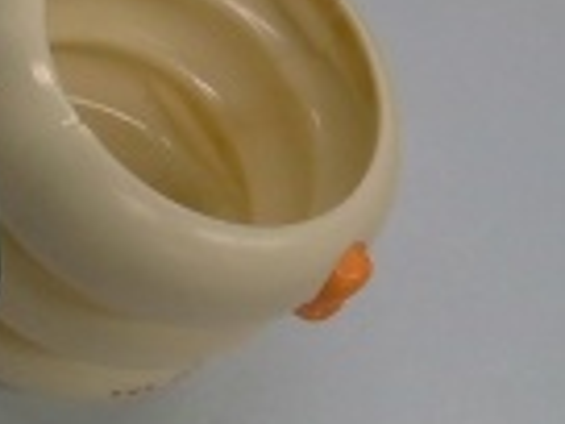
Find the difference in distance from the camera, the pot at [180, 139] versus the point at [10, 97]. about 3.1 in
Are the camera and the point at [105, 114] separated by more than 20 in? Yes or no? no
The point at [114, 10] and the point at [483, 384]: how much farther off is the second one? about 3.9 in
